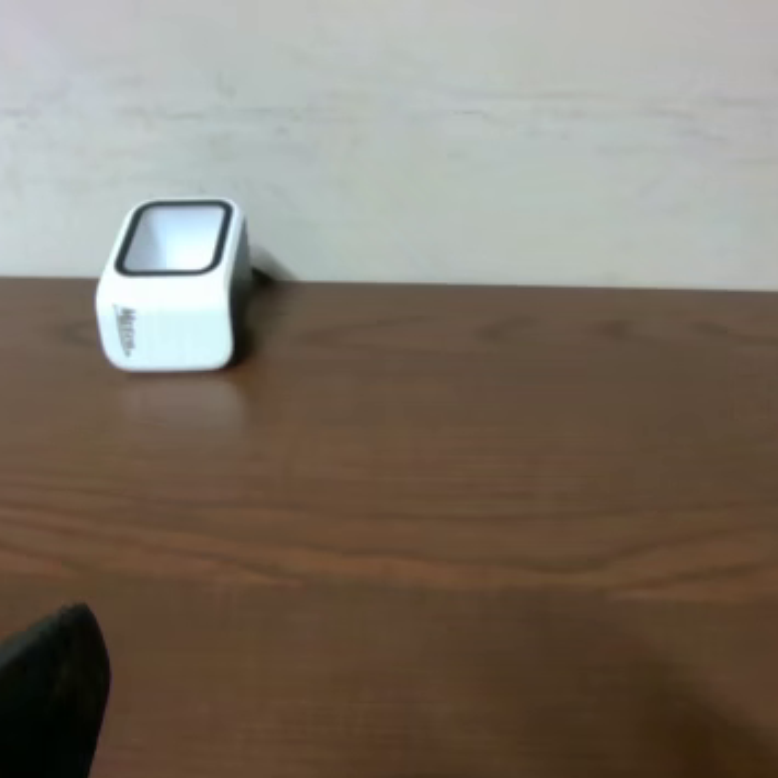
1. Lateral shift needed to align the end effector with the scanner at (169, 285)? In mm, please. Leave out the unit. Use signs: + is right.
-175
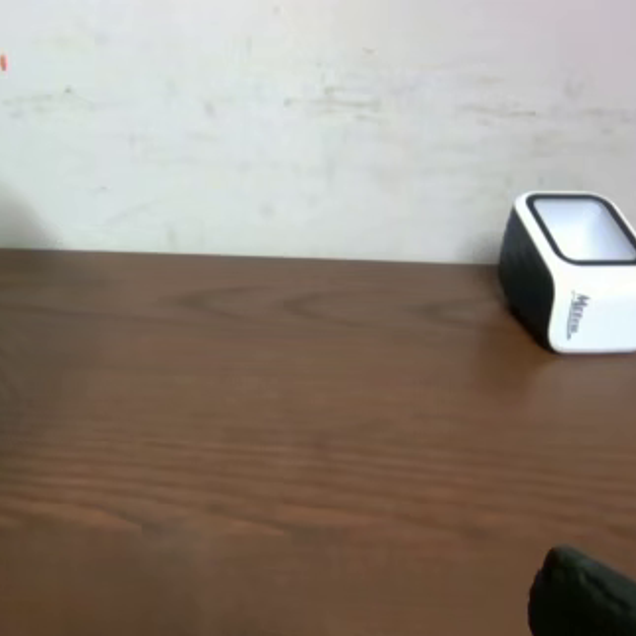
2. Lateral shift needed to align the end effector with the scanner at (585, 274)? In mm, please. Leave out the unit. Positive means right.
+252
